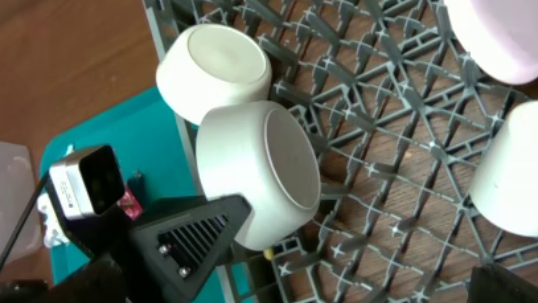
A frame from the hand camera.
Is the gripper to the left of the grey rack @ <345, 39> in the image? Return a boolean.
true

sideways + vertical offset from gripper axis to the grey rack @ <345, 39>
52 mm to the right and 36 mm down

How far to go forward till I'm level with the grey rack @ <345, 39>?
around 397 mm

